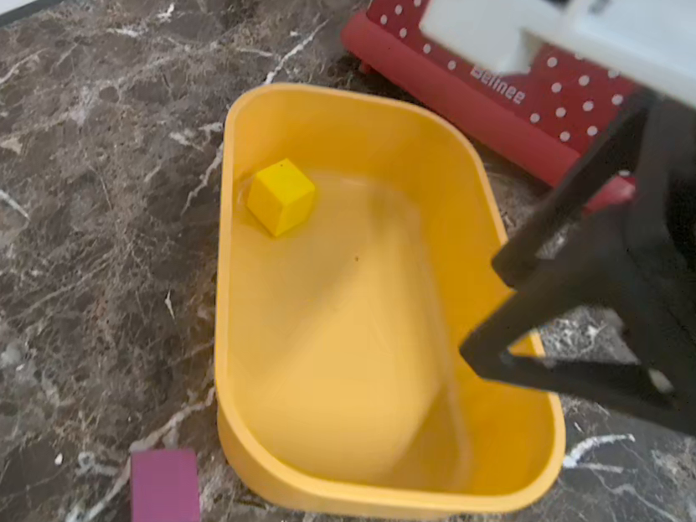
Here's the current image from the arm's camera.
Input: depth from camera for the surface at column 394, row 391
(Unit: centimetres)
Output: 33.6
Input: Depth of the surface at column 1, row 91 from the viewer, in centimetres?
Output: 36.6
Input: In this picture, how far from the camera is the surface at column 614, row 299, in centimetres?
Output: 15.9
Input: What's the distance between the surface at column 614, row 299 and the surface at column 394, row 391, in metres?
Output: 0.192
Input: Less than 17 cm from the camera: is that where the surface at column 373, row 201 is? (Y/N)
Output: N.
